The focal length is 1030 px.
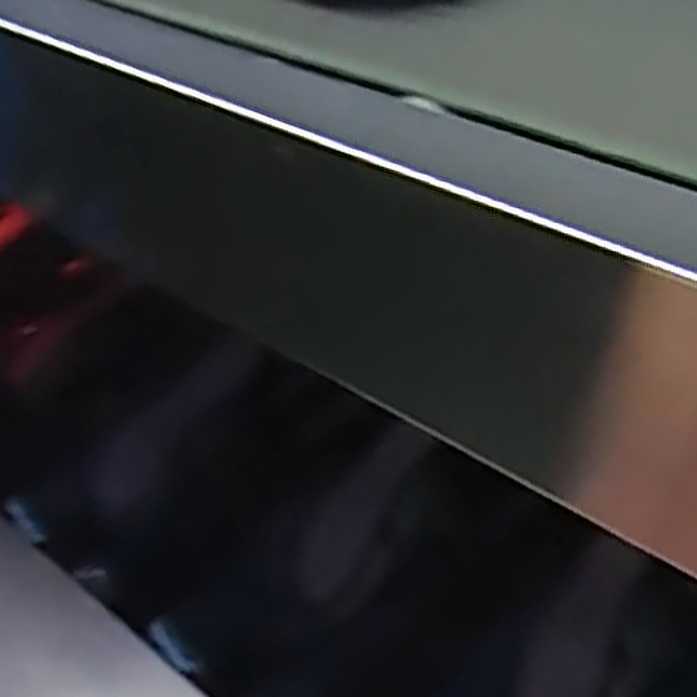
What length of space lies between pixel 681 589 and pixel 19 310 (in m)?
0.767

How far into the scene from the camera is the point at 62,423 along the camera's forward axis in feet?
3.503

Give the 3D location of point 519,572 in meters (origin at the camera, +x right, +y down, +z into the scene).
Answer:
(0.119, 0.156, 0.722)

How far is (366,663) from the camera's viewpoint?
2.341 feet

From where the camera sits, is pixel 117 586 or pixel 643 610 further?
pixel 117 586

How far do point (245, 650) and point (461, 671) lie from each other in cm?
15.9

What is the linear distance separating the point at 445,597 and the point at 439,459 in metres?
0.107

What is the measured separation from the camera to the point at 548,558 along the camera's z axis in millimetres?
722

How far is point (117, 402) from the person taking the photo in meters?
1.035

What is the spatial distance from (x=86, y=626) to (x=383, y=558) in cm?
21.2

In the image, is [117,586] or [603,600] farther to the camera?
[117,586]

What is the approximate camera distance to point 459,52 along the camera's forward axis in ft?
1.403

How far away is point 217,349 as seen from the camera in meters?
0.917

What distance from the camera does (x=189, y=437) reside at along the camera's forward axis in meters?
0.872

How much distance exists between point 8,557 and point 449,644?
0.323 m

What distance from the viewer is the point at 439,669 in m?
0.699

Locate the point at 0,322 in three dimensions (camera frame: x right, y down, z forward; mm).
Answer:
(-381, -29, 1143)

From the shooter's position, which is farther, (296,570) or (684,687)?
(296,570)

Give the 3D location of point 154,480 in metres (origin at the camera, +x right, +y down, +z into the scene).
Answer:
(-0.162, 0.110, 0.874)

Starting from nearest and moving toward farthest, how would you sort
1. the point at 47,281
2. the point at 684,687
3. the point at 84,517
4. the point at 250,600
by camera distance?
1. the point at 684,687
2. the point at 250,600
3. the point at 84,517
4. the point at 47,281

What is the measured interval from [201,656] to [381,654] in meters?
0.135

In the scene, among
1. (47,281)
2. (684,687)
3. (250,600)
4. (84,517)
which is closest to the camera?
(684,687)

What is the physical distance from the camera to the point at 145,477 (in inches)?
34.42
